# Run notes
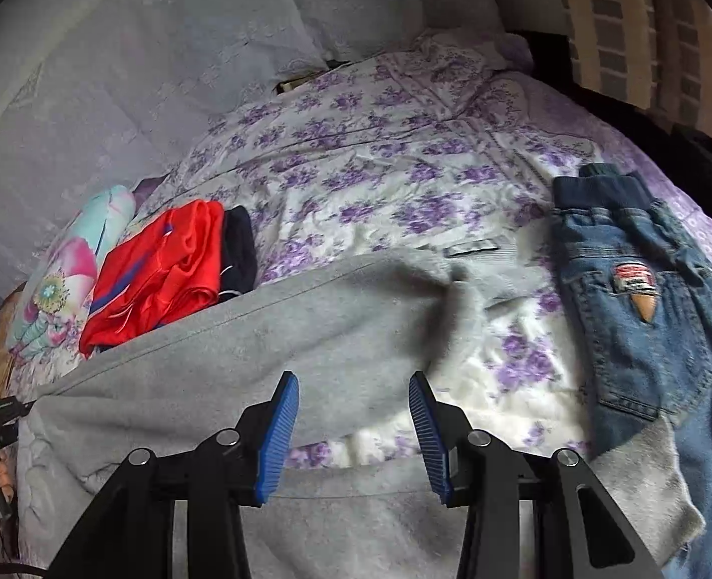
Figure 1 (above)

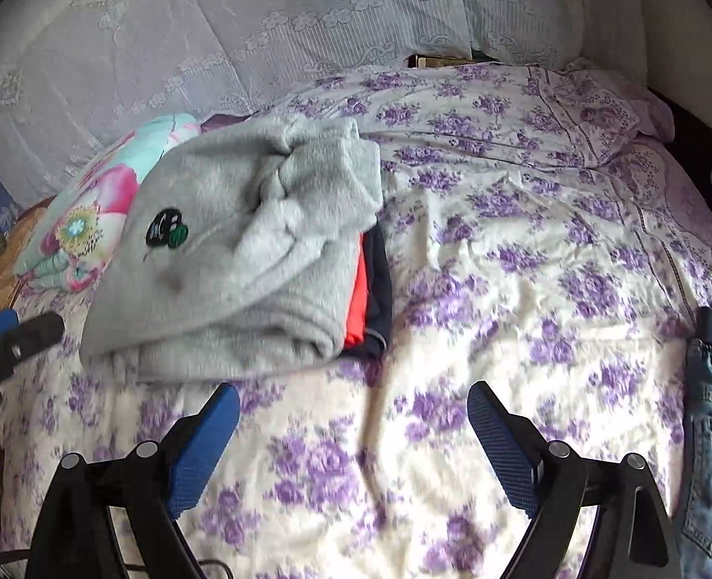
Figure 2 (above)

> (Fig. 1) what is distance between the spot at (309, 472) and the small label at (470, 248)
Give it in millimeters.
219 mm
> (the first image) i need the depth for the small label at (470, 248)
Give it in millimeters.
256 mm
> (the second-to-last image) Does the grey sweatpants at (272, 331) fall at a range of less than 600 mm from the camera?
yes
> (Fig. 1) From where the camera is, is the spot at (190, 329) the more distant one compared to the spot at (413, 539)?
yes
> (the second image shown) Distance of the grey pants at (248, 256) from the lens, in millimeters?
143 mm
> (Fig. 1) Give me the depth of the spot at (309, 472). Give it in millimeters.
177 mm
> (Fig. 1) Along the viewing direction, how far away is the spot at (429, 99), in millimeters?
464 mm
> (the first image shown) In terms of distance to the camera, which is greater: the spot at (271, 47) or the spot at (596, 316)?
the spot at (271, 47)
